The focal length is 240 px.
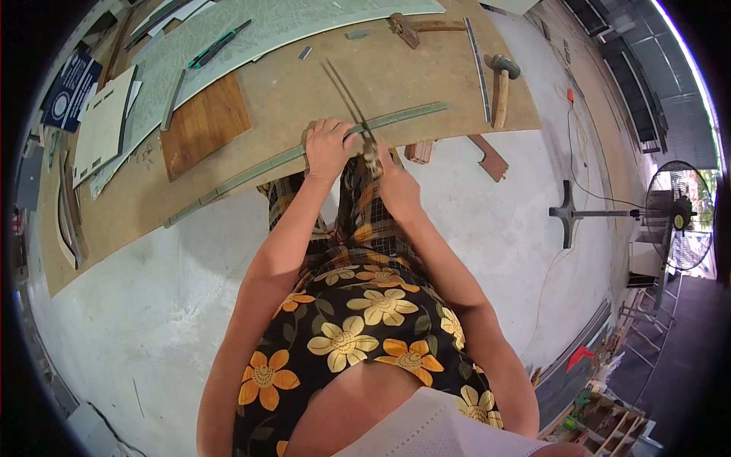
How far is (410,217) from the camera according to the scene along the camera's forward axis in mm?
398

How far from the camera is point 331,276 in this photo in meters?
0.387

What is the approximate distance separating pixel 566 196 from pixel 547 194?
22.0 cm

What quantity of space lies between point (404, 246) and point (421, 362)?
280 mm

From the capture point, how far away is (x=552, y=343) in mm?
1198

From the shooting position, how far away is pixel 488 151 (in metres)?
1.088

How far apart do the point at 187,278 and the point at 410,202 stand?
3.394 feet

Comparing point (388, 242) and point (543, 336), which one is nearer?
point (388, 242)

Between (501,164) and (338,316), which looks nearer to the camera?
(338,316)

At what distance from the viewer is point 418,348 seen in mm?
222

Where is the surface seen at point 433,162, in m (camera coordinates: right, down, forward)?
(0.286, -0.319, 1.057)

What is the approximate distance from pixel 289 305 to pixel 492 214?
3.732 ft

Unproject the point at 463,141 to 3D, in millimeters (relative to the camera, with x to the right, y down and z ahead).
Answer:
(454, -445, 1067)

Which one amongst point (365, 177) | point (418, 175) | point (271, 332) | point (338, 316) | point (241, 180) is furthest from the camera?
point (418, 175)

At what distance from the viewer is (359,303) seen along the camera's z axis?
271 millimetres

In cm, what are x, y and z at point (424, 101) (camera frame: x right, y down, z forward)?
(11.6, -28.9, 46.8)

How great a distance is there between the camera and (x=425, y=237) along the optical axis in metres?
0.391

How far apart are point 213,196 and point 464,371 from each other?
1.642ft

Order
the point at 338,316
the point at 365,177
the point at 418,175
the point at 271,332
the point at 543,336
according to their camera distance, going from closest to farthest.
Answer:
the point at 271,332 → the point at 338,316 → the point at 365,177 → the point at 418,175 → the point at 543,336

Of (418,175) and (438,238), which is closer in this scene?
(438,238)

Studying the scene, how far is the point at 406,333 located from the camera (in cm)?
24.4

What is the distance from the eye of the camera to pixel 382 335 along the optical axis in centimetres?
24.0

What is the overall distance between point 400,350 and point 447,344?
61 millimetres
